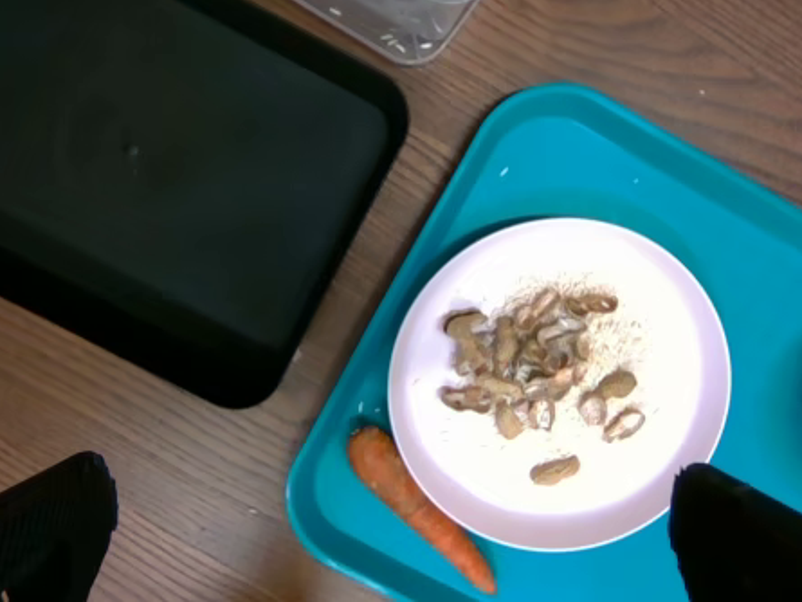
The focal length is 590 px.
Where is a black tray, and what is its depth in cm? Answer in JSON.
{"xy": [98, 136], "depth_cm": 32.0}
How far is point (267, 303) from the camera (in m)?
0.330
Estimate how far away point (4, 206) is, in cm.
32.5
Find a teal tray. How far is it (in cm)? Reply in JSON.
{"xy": [566, 159], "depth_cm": 32.2}
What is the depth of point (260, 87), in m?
0.317
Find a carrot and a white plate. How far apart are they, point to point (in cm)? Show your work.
Carrot: pixel (375, 458), depth ≈ 31.3 cm
White plate: pixel (575, 514), depth ≈ 33.7 cm
Offset across the image ≈ 12.1 cm
Depth offset = 33.7 - 31.3 = 2.4 cm
Distance = √(offset across the image² + depth offset²) = √(12.1² + 2.4²) = 12.3 cm
